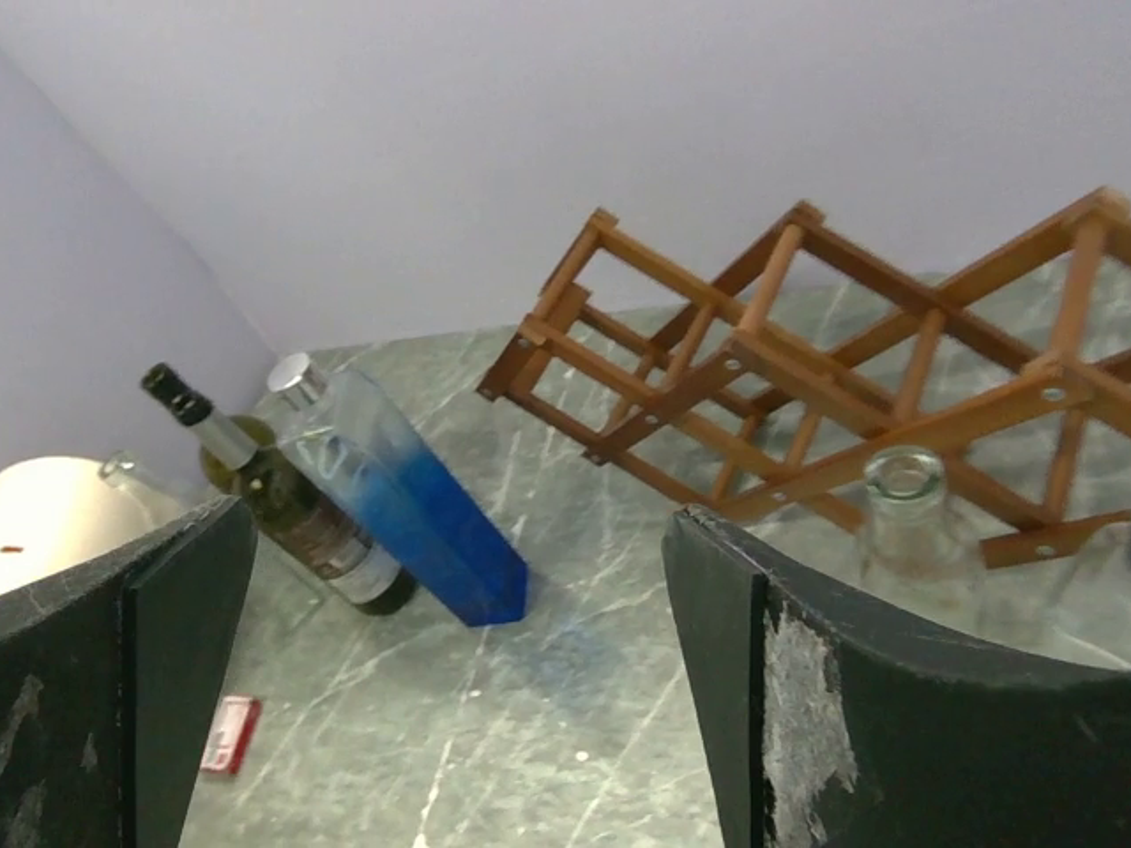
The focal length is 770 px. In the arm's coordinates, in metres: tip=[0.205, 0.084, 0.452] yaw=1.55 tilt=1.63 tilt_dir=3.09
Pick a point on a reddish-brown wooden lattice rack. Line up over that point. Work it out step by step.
Reddish-brown wooden lattice rack: pixel (1061, 384)
Where the gripper would land: below the image
Gap right in the image ~ 0.181 m
Gap up in the image ~ 0.155 m
Image right, in the arm's axes = (cos(yaw), sin(yaw)) = (cos(1.55), sin(1.55)) = (0.021, 1.000)
Image up, in the arm's axes = (-sin(yaw), cos(yaw)) = (-1.000, 0.021)
Move = gap right * image right + gap up * image up = 0.181 * (0.021, 1.000) + 0.155 * (-1.000, 0.021) = (-0.151, 0.184) m
Goal = tip + move = (0.205, 0.084) + (-0.151, 0.184) = (0.054, 0.268) m
Length of the move = sqrt((-0.151)**2 + 0.184**2) = 0.238 m
Lined up before moving (within 0.02 m)? 0.238 >= 0.02, so no
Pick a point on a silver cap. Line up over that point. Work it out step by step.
Silver cap: pixel (296, 380)
Where the gripper would land: below the image
Gap right in the image ~ -0.201 m
Gap up in the image ~ 0.264 m
Image right, in the arm's axes = (cos(yaw), sin(yaw)) = (cos(1.55), sin(1.55)) = (0.021, 1.000)
Image up, in the arm's axes = (-sin(yaw), cos(yaw)) = (-1.000, 0.021)
Move = gap right * image right + gap up * image up = -0.201 * (0.021, 1.000) + 0.264 * (-1.000, 0.021) = (-0.268, -0.195) m
Goal = tip + move = (0.205, 0.084) + (-0.268, -0.195) = (-0.063, -0.111) m
Length of the move = sqrt((-0.268)**2 + (-0.195)**2) = 0.331 m
Lined up before moving (within 0.02 m)? 0.331 >= 0.02, so no
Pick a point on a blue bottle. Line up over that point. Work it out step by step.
Blue bottle: pixel (352, 442)
Where the gripper would land: below the image
Gap right in the image ~ -0.192 m
Gap up in the image ~ 0.252 m
Image right, in the arm's axes = (cos(yaw), sin(yaw)) = (cos(1.55), sin(1.55)) = (0.021, 1.000)
Image up, in the arm's axes = (-sin(yaw), cos(yaw)) = (-1.000, 0.021)
Move = gap right * image right + gap up * image up = -0.192 * (0.021, 1.000) + 0.252 * (-1.000, 0.021) = (-0.256, -0.187) m
Goal = tip + move = (0.205, 0.084) + (-0.256, -0.187) = (-0.051, -0.103) m
Length of the move = sqrt((-0.256)**2 + (-0.187)**2) = 0.317 m
Lined up before moving (within 0.02 m)? 0.317 >= 0.02, so no
